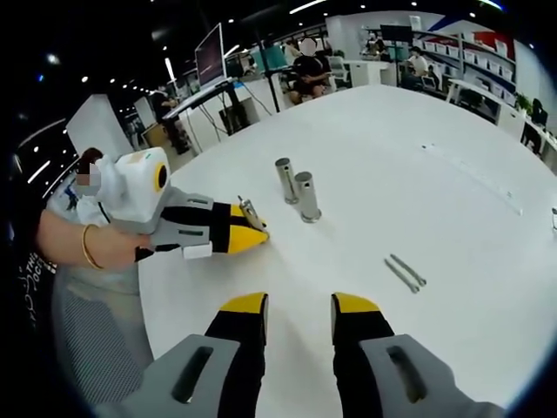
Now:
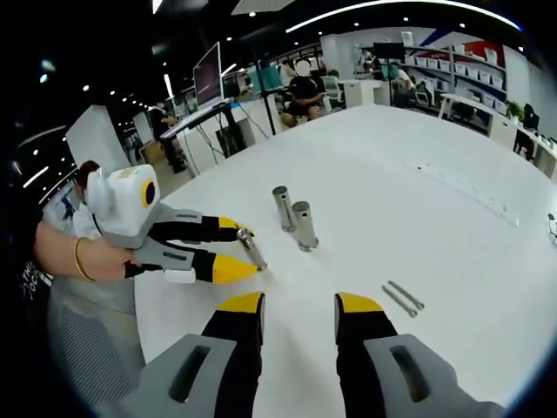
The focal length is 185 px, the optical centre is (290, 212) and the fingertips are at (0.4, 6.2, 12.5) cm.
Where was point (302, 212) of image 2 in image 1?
[305, 182]
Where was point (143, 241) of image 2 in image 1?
[155, 226]
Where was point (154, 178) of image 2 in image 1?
[165, 161]
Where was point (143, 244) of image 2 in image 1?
[155, 228]
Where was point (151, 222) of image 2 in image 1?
[162, 206]
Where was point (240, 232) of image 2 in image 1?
[244, 203]
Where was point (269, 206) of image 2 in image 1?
[272, 179]
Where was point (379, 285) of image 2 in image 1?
[381, 258]
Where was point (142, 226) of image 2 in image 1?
[154, 211]
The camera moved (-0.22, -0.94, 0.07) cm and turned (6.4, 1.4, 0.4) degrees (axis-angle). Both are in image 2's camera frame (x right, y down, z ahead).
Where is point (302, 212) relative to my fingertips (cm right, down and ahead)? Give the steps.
Match in image 1: (305, 182)
Lens distortion: small
With the camera's turn undone = (305, 182) rotated by (-6.4, -1.4, -0.4) degrees = (300, 203)
Disparity in y = 203 − 212 = -9 px, too small to triangulate
Depth ≈ 19.3 cm
Right of the camera = (x − centre x) × depth ÷ focal length = (302 − 290) × 19.3 ÷ 185 = 1.3 cm
Down from the camera = (y − centre y) × depth ÷ focal length = (212 − 212) × 19.3 ÷ 185 = 0.0 cm
From the fingertips = (right, down, depth) − fingertips = (1.3, 0.0, 19.3) − (0.4, 6.2, 12.5) = (0.9, -6.2, 6.8) cm
If I closed now, would that point be between the fingertips? no
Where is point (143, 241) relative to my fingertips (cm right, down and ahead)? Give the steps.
Match in image 1: (155, 226)
Lens distortion: too large to triangulate
Depth ≈ 13.8 cm
Right of the camera ≈ -14.6 cm
Down from the camera ≈ 2.9 cm
From the fingertips = (right, down, depth) − fingertips = (-14.6, 2.9, 13.8) − (0.4, 6.2, 12.5) = (-15.0, -3.3, 1.3) cm
If I closed now, would that point be between the fingertips? no
